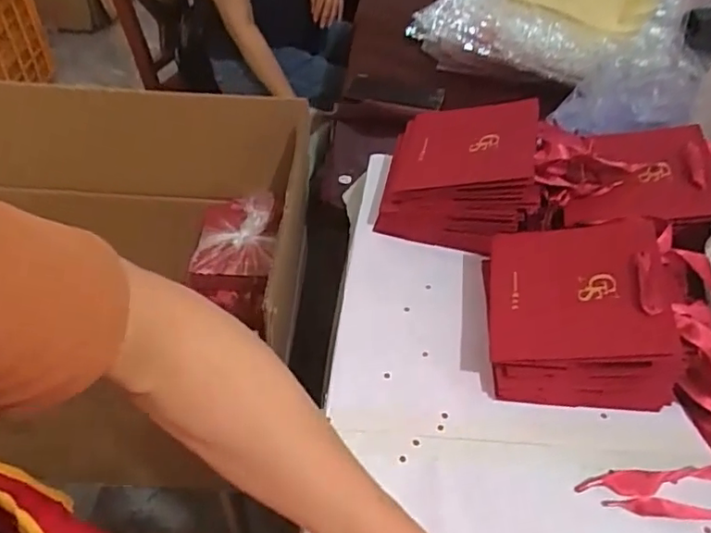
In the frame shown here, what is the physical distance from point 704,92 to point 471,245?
285 mm

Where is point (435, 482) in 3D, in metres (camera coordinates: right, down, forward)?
(0.062, 0.167, 0.459)

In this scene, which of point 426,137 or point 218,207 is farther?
point 218,207

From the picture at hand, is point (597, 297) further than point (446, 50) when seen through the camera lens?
No

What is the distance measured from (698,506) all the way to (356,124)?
0.69 m

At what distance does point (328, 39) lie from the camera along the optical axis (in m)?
1.58

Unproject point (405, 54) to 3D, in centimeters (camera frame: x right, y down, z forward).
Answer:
(9.6, -41.1, 115.1)

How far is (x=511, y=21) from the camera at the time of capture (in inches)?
38.87

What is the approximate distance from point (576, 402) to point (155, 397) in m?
0.35

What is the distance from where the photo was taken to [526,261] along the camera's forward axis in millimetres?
538

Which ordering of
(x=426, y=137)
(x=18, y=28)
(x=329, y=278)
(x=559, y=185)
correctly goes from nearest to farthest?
(x=559, y=185), (x=426, y=137), (x=329, y=278), (x=18, y=28)

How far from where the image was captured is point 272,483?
12.17 inches

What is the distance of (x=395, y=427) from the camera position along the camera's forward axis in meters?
0.49

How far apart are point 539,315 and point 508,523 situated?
166 mm

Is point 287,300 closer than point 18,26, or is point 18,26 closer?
point 287,300

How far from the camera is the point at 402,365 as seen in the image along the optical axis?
0.53 metres

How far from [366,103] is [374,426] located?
595 millimetres

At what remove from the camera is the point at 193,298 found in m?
0.32

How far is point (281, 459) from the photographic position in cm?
30.6

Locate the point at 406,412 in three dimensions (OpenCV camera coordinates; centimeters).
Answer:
(4.3, 12.2, 50.0)

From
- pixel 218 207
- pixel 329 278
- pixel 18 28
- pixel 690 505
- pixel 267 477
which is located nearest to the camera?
pixel 267 477

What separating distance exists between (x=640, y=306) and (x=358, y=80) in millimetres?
808

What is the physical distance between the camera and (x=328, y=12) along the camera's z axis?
5.245ft
